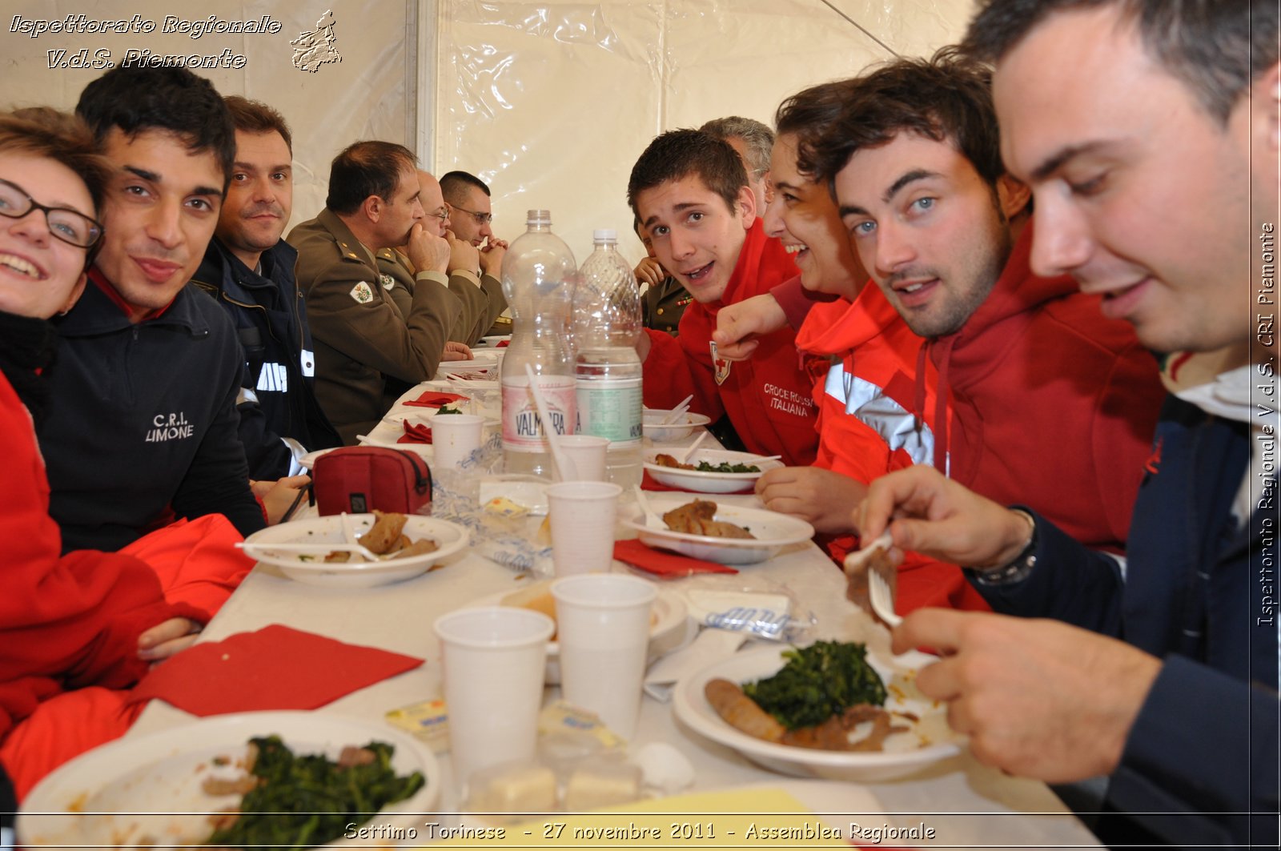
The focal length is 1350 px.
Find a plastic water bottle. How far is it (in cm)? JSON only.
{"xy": [538, 343], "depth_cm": 169.7}
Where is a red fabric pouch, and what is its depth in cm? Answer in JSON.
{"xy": [371, 481], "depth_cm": 132.0}
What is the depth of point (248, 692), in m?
0.898
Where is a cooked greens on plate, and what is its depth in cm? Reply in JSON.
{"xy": [819, 684], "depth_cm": 86.4}
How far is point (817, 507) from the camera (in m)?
1.405
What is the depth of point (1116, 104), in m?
0.883
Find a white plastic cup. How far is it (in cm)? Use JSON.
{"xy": [493, 684], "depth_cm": 76.8}
